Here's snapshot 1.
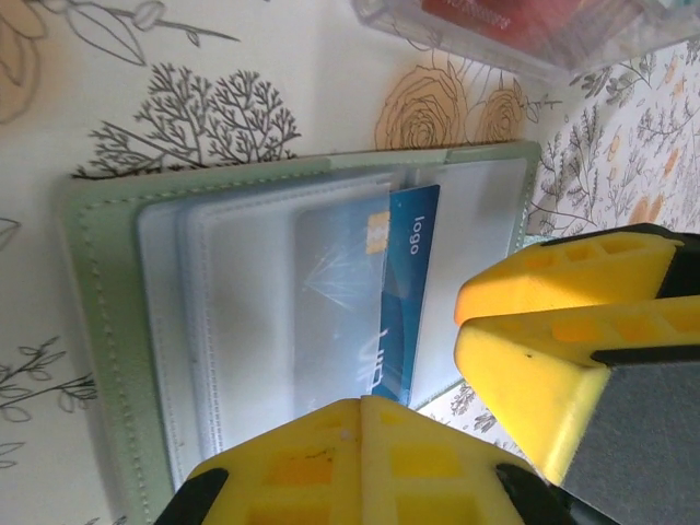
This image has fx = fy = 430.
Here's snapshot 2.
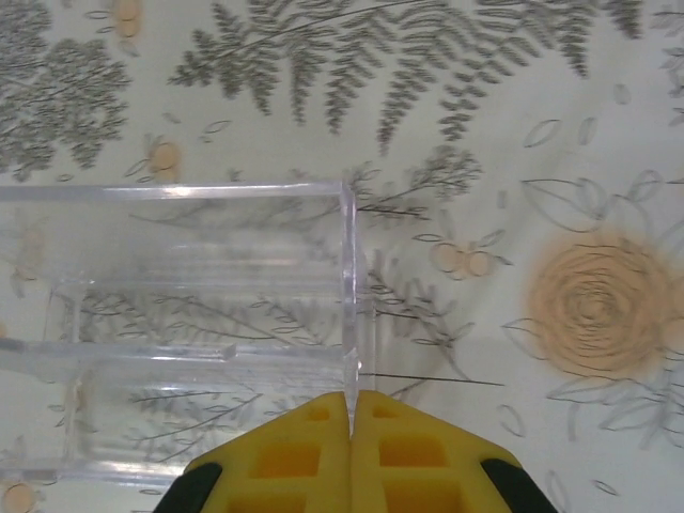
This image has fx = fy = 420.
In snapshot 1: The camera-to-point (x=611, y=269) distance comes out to 12.5 cm.
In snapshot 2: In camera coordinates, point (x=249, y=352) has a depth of 14.0 cm.
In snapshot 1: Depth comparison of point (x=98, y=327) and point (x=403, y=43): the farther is point (x=403, y=43).
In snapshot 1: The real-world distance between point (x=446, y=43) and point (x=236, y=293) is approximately 9.0 cm.
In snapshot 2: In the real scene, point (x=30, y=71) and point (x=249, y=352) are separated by 13.9 cm, point to point.
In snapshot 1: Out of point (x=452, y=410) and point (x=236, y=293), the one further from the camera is point (x=452, y=410).
